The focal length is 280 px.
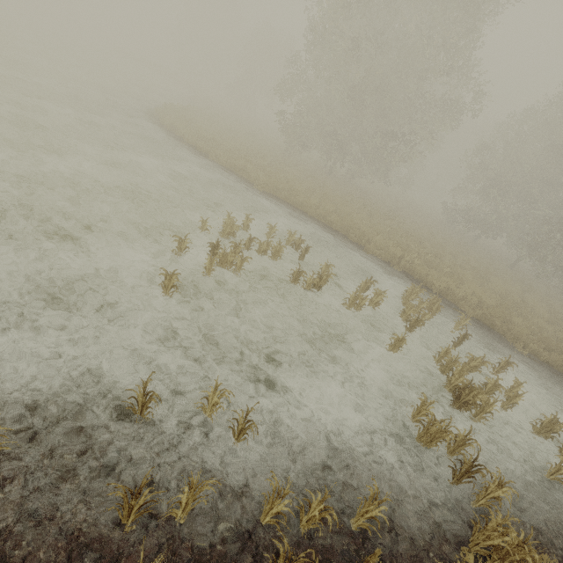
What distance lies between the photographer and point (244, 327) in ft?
19.8

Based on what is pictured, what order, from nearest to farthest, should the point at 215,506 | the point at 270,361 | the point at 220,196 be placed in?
the point at 215,506, the point at 270,361, the point at 220,196

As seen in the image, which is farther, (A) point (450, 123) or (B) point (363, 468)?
(A) point (450, 123)

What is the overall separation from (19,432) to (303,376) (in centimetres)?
408

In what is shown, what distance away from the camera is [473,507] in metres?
4.50

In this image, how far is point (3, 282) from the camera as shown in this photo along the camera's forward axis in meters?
4.62

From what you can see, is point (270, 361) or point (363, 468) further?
point (270, 361)

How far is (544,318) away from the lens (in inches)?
536

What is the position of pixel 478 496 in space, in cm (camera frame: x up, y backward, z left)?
(-342, -447, -312)

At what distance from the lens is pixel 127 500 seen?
100.0 inches

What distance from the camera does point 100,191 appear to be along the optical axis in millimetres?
8461

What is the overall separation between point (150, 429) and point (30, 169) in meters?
8.56

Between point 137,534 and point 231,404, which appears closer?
point 137,534

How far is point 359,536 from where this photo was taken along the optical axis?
3.50 metres

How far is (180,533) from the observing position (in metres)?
2.89

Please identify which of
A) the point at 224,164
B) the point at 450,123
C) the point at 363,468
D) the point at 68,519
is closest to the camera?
the point at 68,519

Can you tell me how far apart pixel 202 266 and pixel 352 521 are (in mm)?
5892

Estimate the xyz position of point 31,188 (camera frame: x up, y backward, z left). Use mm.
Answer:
(2370, -7188, 6390)

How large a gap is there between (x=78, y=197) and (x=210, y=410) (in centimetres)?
722

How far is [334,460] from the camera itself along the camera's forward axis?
4250mm

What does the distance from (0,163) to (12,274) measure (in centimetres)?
508
